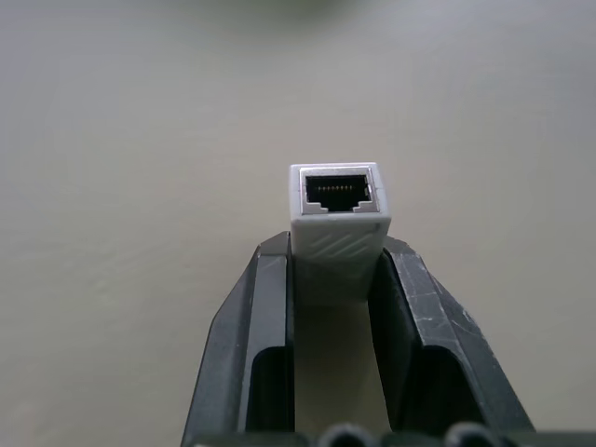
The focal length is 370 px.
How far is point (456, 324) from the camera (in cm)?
6.4
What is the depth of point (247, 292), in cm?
7.0
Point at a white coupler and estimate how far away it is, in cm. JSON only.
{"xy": [338, 219], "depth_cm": 7.3}
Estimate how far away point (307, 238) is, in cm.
7.6
